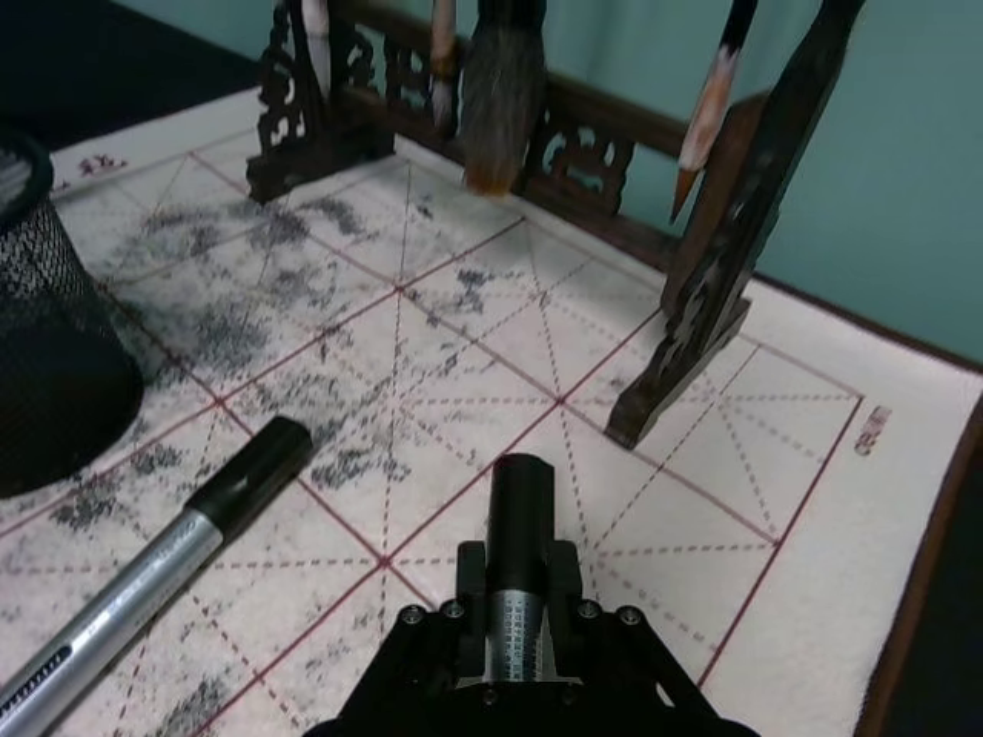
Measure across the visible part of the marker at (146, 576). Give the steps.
Real size ≈ 1.6 cm
Endpoints: (132, 562), (170, 599)
Apparent size = √((170 - 132)² + (599 - 562)²) = 53 px
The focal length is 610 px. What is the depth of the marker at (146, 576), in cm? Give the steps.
Depth = focal length · real size / apparent size = 610 · 1.6 / 53 = 18.4 cm
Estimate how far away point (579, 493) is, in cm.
22.7
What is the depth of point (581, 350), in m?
0.280
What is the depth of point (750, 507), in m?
0.227
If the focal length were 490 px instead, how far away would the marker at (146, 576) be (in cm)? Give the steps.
Depth = focal length · real size / apparent size = 490 · 1.6 / 53 = 14.8 cm
